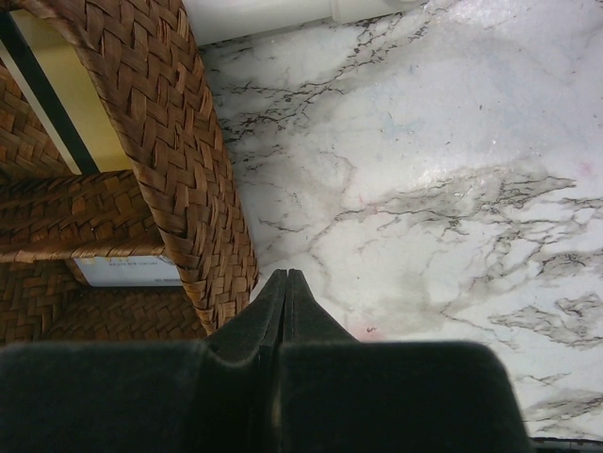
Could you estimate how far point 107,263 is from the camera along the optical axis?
0.872ft

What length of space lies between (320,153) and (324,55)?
53mm

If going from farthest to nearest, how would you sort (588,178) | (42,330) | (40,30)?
1. (42,330)
2. (588,178)
3. (40,30)

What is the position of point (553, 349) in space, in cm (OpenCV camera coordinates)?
(17.1, 8.3, 25.1)

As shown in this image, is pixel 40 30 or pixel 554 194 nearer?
pixel 40 30

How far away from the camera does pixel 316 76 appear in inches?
7.93

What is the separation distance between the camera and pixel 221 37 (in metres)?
0.184

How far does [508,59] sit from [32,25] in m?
0.232

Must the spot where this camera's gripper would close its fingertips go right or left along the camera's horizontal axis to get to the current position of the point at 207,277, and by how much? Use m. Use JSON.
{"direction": "left", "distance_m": 0.039}

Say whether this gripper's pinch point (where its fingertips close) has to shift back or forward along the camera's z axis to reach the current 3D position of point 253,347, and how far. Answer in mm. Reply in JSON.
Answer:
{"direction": "back", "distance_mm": 76}

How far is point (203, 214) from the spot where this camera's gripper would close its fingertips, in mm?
48

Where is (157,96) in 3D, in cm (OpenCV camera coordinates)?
(-5.6, -5.0, 14.0)

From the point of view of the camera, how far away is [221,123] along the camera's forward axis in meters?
0.220

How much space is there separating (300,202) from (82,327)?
6.83 inches

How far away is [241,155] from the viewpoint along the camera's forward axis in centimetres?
22.6

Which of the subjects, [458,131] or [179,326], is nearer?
[458,131]

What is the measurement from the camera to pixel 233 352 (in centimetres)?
7.0

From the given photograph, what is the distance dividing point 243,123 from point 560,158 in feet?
0.585

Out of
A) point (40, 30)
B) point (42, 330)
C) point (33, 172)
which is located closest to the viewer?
point (40, 30)

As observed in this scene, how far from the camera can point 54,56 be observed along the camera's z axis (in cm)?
18.0

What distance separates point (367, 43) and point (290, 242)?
126 mm

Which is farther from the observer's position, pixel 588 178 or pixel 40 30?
pixel 588 178

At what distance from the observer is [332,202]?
0.230m

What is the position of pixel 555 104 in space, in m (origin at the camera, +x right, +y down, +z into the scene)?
(0.131, -0.064, 0.190)

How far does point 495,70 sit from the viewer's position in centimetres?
18.8

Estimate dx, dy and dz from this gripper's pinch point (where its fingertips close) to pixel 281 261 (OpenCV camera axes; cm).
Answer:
(-1.0, 0.3, 10.4)
